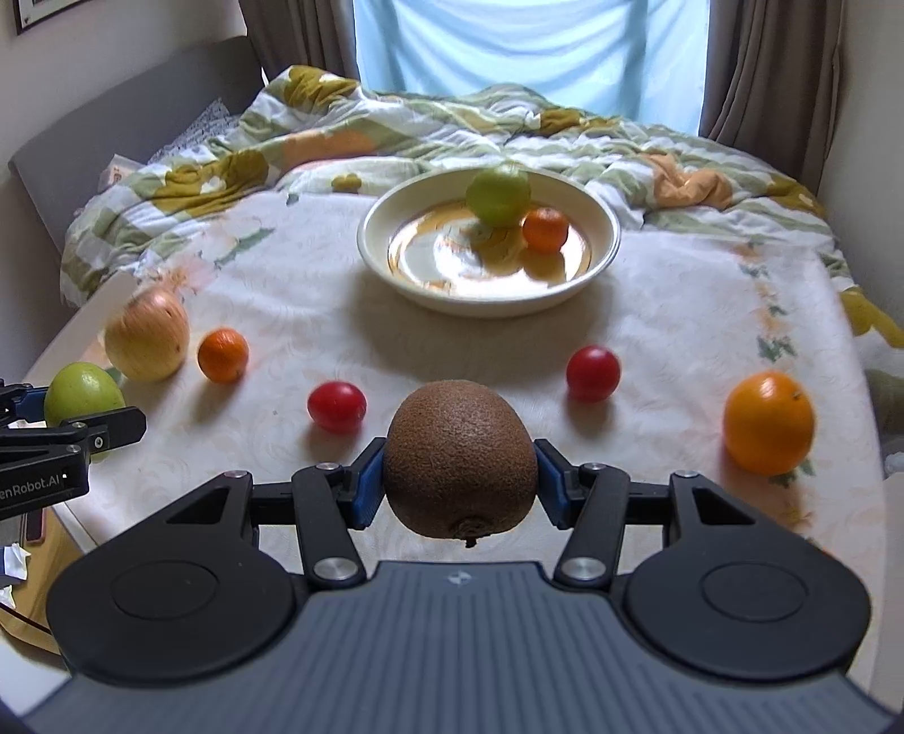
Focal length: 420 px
Would you mind estimating how wide the brown kiwi is in centimeters? Roughly is fine. Just the number.
=> 4
distance the brown kiwi at [459, 459] and the bowl at [422, 240]
Answer in centimeters. Roughly is fine. Just the number.
=> 26
Which lies at the greater depth: the bowl or the brown kiwi?
=> bowl
